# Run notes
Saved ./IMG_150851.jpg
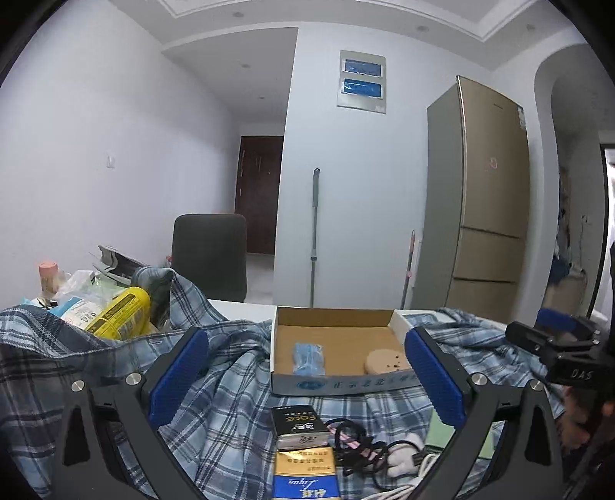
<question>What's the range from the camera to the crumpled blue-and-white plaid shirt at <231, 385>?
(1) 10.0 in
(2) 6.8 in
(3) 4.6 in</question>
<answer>1</answer>
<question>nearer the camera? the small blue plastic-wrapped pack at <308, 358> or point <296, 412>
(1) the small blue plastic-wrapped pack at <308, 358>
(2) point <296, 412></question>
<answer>2</answer>
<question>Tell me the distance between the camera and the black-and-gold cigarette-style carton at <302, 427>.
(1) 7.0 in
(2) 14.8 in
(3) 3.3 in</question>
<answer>1</answer>
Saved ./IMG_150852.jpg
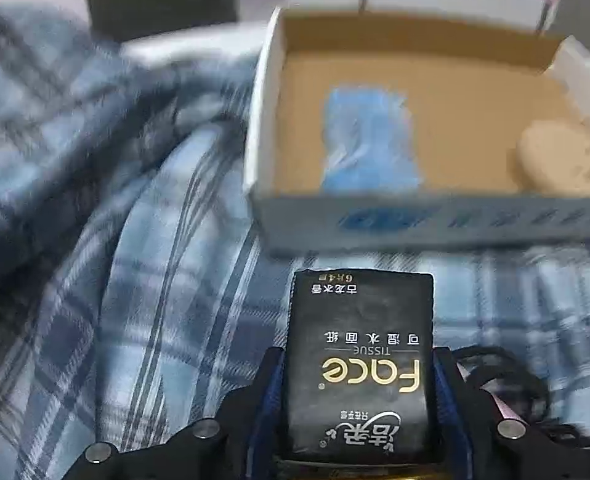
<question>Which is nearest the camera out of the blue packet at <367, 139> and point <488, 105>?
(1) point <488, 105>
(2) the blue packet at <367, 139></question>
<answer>2</answer>
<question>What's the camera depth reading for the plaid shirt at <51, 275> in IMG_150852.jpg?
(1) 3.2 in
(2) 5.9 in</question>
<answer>2</answer>
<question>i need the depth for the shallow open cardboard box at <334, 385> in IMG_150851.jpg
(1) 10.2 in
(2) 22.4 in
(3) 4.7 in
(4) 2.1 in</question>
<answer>1</answer>
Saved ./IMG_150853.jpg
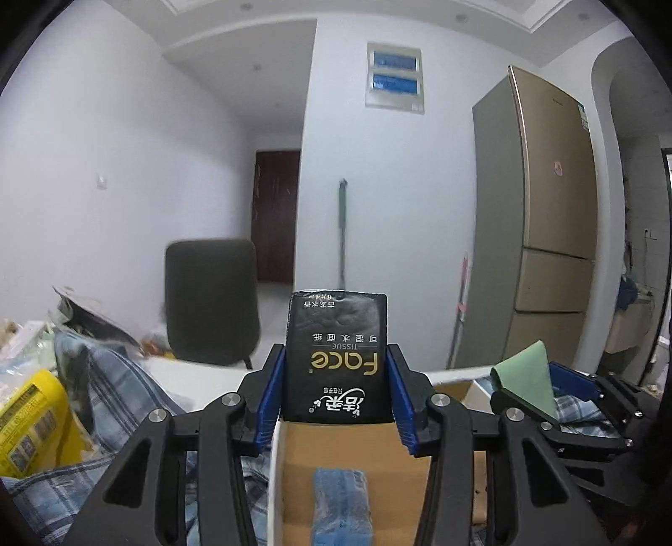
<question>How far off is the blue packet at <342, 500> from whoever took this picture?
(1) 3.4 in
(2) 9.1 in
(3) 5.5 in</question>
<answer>3</answer>
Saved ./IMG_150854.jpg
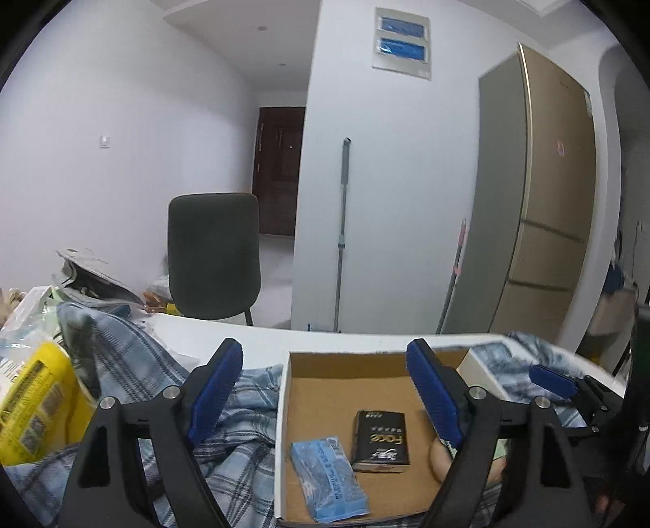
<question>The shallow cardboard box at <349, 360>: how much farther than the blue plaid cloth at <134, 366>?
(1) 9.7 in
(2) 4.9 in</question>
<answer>2</answer>
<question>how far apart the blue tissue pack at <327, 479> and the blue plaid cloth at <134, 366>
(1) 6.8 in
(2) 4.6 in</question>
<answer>1</answer>
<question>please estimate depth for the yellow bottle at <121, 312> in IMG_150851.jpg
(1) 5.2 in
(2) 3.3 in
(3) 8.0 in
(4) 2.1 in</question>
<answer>3</answer>
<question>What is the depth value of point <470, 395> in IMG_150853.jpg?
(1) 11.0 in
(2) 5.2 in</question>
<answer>1</answer>
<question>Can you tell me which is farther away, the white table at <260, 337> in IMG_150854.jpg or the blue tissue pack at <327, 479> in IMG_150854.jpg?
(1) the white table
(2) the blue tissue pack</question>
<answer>1</answer>
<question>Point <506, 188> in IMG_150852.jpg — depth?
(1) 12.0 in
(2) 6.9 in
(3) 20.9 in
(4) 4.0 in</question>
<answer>2</answer>
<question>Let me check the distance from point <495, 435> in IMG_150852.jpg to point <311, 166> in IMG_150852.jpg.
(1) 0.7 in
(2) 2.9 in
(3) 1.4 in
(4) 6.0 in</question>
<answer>4</answer>
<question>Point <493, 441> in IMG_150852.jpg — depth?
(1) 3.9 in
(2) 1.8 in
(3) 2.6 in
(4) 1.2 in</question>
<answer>3</answer>
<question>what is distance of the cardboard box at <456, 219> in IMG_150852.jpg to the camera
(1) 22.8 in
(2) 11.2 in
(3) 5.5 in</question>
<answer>3</answer>
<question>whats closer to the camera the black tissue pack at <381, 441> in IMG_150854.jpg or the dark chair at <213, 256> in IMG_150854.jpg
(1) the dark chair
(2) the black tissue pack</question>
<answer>2</answer>
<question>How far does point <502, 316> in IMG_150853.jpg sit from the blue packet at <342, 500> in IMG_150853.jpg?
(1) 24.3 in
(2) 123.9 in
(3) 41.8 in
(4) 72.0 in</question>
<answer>3</answer>
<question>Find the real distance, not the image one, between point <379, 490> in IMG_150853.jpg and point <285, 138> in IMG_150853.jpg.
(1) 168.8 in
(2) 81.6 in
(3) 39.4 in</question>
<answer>1</answer>
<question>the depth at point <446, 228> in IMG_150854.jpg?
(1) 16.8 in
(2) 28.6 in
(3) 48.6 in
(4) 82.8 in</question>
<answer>3</answer>
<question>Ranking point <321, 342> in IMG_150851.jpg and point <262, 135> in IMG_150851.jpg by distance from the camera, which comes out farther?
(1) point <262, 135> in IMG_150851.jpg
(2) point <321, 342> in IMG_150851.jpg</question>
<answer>1</answer>
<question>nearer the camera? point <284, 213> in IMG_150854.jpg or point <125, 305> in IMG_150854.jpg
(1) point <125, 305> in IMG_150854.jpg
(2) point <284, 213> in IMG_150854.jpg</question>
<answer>1</answer>
